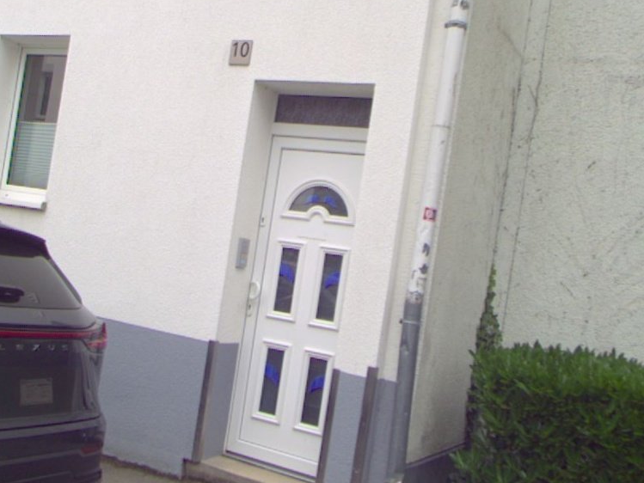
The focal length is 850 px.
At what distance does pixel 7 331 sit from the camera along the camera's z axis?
333 cm

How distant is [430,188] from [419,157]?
283 mm

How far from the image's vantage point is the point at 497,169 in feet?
18.9

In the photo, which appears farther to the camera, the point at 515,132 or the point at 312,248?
the point at 515,132

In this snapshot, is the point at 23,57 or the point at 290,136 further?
the point at 23,57

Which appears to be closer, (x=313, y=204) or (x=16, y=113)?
(x=313, y=204)

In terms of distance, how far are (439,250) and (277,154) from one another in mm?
1401

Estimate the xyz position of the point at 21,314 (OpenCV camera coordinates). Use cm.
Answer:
(-123, 29, 338)

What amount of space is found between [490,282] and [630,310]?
2.92 feet

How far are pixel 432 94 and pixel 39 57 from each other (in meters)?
3.35

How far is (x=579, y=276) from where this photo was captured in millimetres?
5824

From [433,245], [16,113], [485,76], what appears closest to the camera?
[433,245]

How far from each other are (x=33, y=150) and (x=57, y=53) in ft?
2.65

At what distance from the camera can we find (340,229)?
545cm

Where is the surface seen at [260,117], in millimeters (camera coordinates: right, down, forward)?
(-405, -779, 5525)

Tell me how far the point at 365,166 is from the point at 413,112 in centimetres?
59

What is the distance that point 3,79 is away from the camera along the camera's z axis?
657cm

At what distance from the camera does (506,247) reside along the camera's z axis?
6031 mm

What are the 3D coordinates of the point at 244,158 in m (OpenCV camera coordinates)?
(-0.50, -0.51, 5.44)

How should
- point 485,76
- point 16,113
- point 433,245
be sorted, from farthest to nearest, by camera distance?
1. point 16,113
2. point 485,76
3. point 433,245

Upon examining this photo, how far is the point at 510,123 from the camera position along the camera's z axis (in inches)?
231

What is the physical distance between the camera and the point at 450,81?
4883 millimetres

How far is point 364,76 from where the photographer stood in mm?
5101
